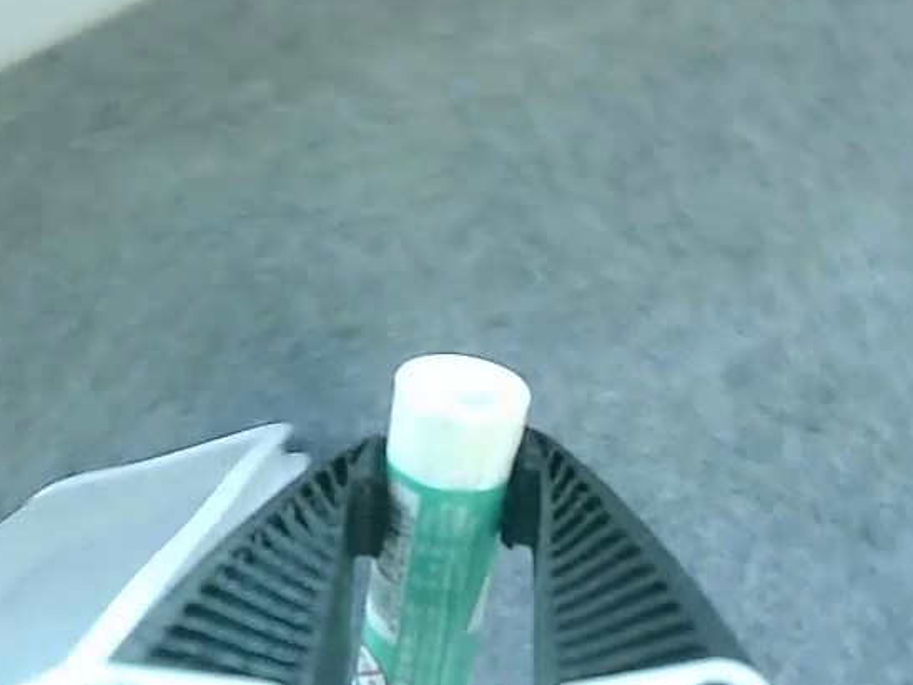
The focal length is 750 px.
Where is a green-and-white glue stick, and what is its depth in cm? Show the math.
Location: (458, 419)
Opposite edges: (387, 529), (496, 544)
Size in the image = √((496 − 387)² + (544 − 529)²) = 110 px
Real size ≈ 1.7 cm
Depth = focal length × real size ÷ size in the image = 750 × 1.7 ÷ 110 = 11.6 cm
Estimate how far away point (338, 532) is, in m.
0.101
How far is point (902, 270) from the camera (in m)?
0.253
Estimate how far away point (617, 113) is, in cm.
30.1
